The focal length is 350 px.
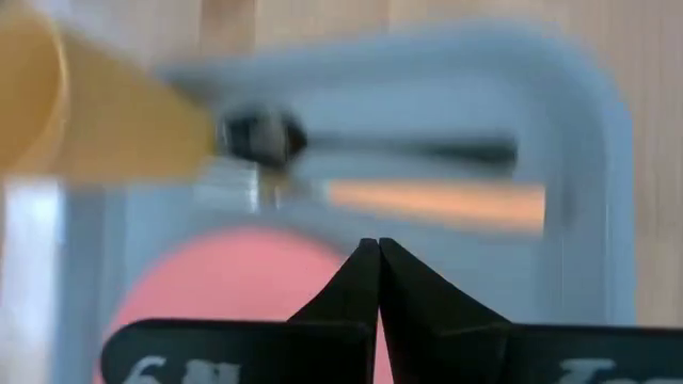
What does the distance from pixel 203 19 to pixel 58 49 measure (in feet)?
0.422

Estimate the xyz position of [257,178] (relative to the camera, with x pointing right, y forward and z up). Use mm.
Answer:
(-57, 226, 11)

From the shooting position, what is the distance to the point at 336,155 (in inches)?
8.24

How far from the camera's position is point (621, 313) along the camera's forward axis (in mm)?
157

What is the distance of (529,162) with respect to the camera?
17.5 centimetres

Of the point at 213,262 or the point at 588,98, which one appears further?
the point at 213,262

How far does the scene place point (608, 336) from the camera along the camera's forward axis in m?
0.034

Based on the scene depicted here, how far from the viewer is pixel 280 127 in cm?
22.1

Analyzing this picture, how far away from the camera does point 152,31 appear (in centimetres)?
26.7

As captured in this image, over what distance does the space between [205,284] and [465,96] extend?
0.195m

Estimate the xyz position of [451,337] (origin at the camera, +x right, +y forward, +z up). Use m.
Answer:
(0.015, 0.049, -0.020)

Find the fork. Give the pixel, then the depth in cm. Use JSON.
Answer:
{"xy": [438, 203], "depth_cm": 17.9}

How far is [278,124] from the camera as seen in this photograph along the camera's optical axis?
22.1 centimetres

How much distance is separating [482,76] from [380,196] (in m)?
0.084

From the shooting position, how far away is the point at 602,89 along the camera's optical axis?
6.06 inches

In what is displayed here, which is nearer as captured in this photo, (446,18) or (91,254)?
(446,18)

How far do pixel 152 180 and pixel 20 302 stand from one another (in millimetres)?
221

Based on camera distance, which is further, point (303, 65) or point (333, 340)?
point (303, 65)
